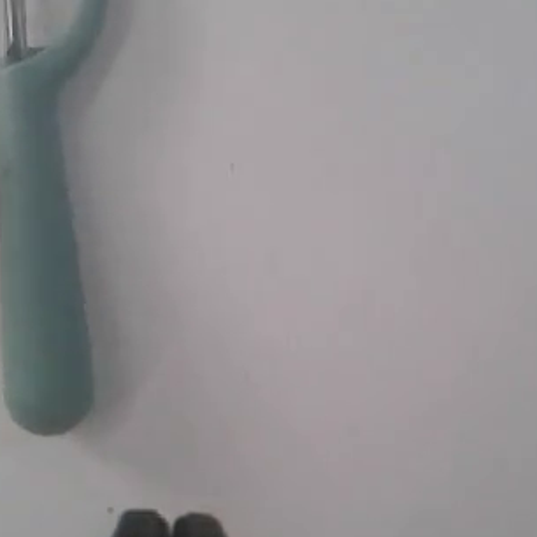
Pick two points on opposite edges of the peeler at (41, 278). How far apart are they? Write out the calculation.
Real span ≈ 10.2 cm
Edge pixels: (36, 434), (49, 46)
Apparent span = √((49 - 36)² + (434 - 46)²) = 388 px
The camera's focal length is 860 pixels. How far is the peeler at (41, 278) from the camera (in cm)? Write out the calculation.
Distance from the camera = focal length × real span / apparent span = 860 × 10.2 / 388 = 22.6 cm
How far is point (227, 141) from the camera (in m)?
0.240
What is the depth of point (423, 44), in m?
0.242
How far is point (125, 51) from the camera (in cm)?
23.6
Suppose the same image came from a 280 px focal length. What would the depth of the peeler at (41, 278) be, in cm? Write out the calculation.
Distance from the camera = focal length × real span / apparent span = 280 × 10.2 / 388 = 7.4 cm
